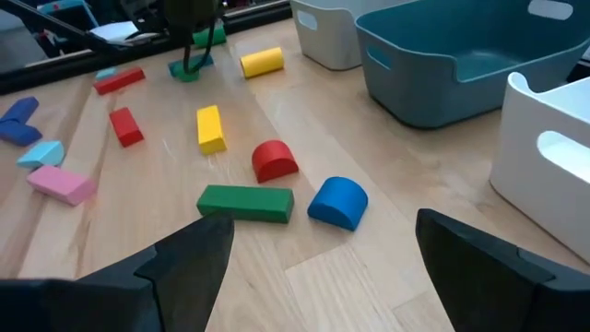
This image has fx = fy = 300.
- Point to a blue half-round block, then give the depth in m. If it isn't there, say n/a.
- <338, 202>, 0.206 metres
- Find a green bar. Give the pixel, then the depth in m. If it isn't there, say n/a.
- <246, 203>, 0.227 metres
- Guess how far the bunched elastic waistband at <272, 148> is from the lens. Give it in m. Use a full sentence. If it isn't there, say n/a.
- n/a
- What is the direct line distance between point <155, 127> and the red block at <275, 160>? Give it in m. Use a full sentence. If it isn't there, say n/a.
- The distance of point <155, 127> from the red block at <275, 160> is about 0.197 metres.
